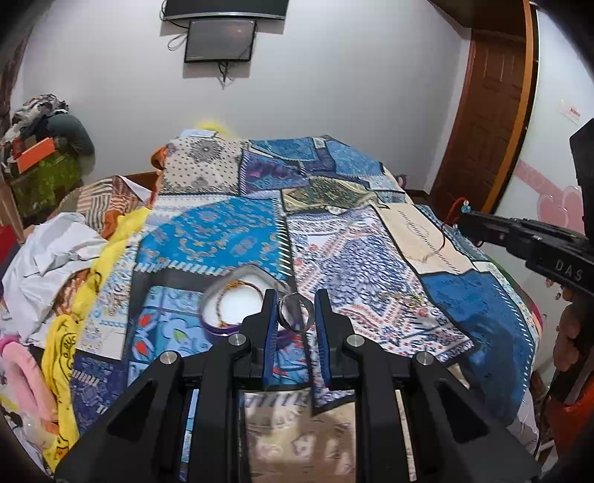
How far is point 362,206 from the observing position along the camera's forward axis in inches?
17.00

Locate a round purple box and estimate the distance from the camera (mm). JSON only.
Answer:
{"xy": [232, 306], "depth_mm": 229}

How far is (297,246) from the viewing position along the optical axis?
13.66 inches

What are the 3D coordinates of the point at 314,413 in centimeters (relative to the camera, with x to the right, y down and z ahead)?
(1.3, 13.9, 14.3)

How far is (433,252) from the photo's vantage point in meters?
0.357

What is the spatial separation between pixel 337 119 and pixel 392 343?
1.628 meters

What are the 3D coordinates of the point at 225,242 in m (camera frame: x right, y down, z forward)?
(-0.108, 0.005, 0.332)

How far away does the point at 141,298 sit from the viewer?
0.229 m

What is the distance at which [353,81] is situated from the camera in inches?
51.35

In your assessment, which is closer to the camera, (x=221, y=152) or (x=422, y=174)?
(x=221, y=152)

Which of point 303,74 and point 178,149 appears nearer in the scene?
point 178,149

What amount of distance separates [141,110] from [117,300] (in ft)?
4.640

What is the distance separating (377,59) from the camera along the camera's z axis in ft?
3.975

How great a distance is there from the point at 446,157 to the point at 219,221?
2281 millimetres

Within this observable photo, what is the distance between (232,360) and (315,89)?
162.2 centimetres

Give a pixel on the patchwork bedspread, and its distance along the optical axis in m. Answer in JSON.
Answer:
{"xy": [371, 260], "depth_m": 0.284}

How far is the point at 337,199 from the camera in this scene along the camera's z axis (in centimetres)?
53.0

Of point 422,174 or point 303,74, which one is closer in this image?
point 303,74

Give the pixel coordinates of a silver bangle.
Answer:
(294,311)

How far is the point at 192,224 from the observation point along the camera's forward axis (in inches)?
13.01
